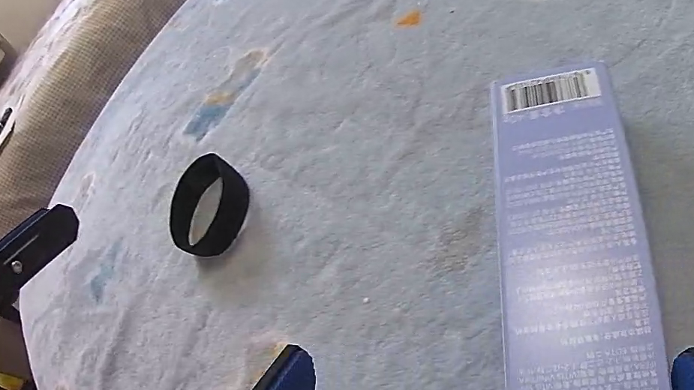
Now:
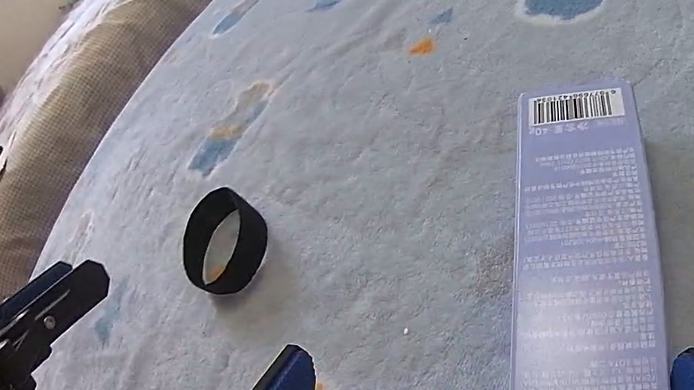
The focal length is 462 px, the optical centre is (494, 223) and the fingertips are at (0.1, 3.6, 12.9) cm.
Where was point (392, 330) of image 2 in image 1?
[353, 298]
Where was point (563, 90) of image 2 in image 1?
[537, 71]
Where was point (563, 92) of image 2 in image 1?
[536, 75]
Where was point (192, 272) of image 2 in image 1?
[177, 234]
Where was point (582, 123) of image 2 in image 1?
[558, 107]
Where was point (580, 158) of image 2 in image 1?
[558, 143]
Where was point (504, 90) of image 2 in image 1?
[483, 65]
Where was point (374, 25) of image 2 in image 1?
out of view
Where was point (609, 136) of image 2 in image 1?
[586, 118]
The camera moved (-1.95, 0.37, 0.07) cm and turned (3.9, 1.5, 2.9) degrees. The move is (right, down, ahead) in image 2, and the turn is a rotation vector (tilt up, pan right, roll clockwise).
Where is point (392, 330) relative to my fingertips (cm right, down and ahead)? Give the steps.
Same point in image 1: (353, 298)
Lens distortion: small
With the camera's turn undone = (353, 298) rotated by (-3.9, -1.5, -2.9) degrees = (342, 339)
Shift in x = 342 − 392 = -50 px
Pixels from centre = 342 − 494 = -152 px
Depth = (focal length × move right − pixels from centre × move ahead) / shift = (462 × (-1.95) − (-152) × 0.07) / (-50) = (-900.9 − (-10.64)) / (-50) = -890.26 / (-50) = 17.8 cm
Right of the camera ≈ -4.1 cm
Down from the camera ≈ 4.3 cm
Offset = (right, down, depth) − fingertips = (-4.1, 4.3, 17.8) − (0.1, 3.6, 12.9) = (-4.2, 0.7, 4.9) cm
Between the fingers? no
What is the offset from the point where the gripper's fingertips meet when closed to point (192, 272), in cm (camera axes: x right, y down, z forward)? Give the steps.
Same point in image 1: (177, 234)
Lens distortion: too large to triangulate
Estimated depth ≈ 20.6 cm
Right of the camera ≈ -16.0 cm
Down from the camera ≈ 2.6 cm
Offset = (right, down, depth) − fingertips = (-16.0, 2.6, 20.6) − (0.1, 3.6, 12.9) = (-16.1, -1.0, 7.7) cm
Between the fingers? no
